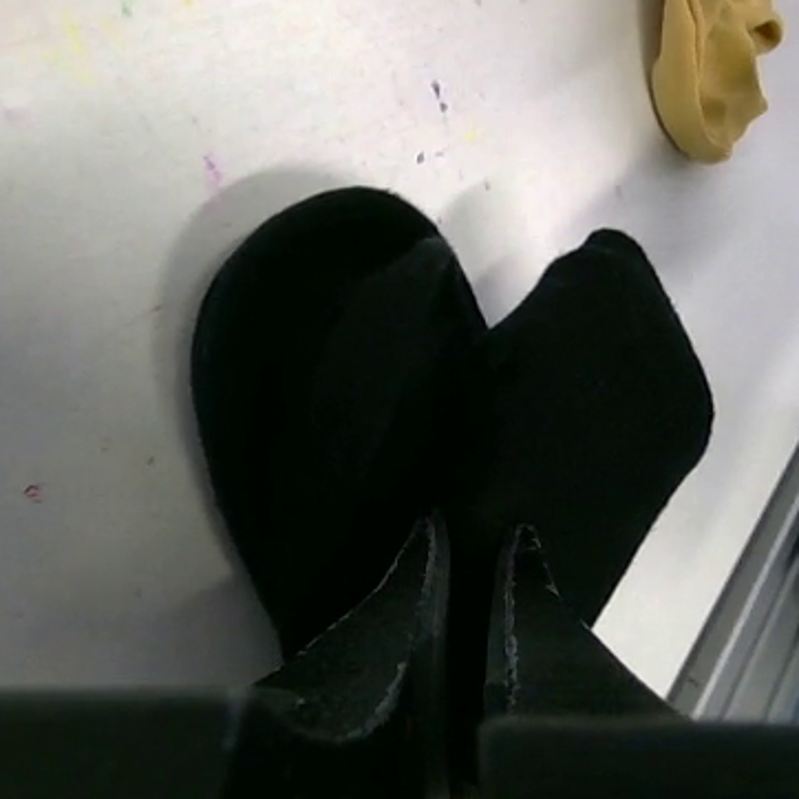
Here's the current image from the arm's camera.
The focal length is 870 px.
Tell me the along-axis distance from the gripper's tips to the dark fabric at pixel (341, 323).
2 cm
Tell me the along-axis distance from the gripper's tips to the tan sock.
19 cm
Looking at the image, is the dark fabric at pixel (341, 323) situated on the gripper's left or right?
left
For the tan sock, what's the left/right correction for the gripper?
7 cm right
